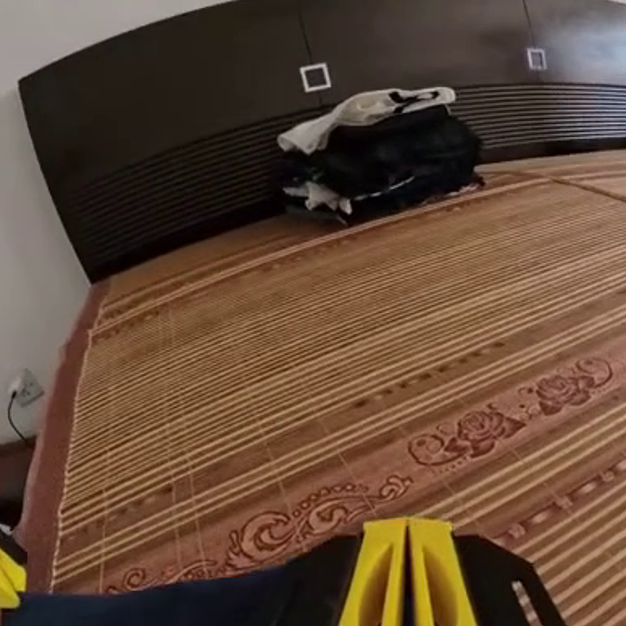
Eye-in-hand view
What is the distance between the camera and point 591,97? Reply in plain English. Point 591,97 appears at a camera distance of 144.3 centimeters.
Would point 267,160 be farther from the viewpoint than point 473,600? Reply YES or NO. YES
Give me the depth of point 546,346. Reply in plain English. Measured from the camera, point 546,346 is 44.5 centimeters away.
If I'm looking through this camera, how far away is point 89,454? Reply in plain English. The distance from the camera to point 89,454 is 49.7 centimeters.
